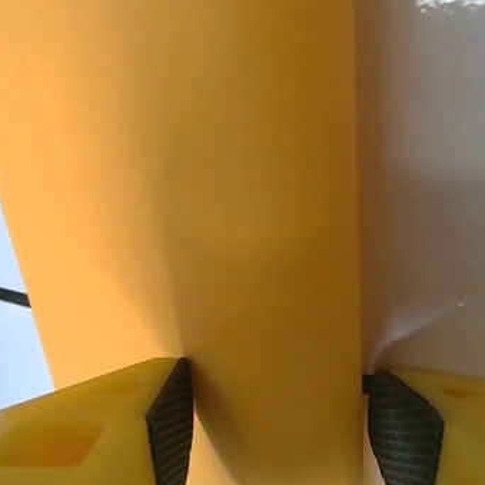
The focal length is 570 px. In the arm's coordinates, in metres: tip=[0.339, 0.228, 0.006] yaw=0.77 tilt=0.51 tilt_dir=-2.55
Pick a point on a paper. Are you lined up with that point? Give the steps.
Paper: pixel (185, 112)
Going straight down, the gripper lands at: (295, 383)
Gap right in the image ≈ -0.011 m
Gap up in the image ≈ 0.047 m
Image right, in the arm's axes = (cos(yaw), sin(yaw)) = (cos(0.77), sin(0.77)) = (0.718, 0.696)
Image up, in the arm's axes = (-sin(yaw), cos(yaw)) = (-0.696, 0.718)
Move = gap right * image right + gap up * image up = -0.011 * (0.718, 0.696) + 0.047 * (-0.696, 0.718) = (-0.041, 0.026) m
New position = tip + move = (0.339, 0.228) + (-0.041, 0.026) = (0.298, 0.254) m
Length of the move = sqrt((-0.041)^2 + 0.026^2) = 0.049 m
Lined up (within 0.02 m)? 0.049 >= 0.02, so no
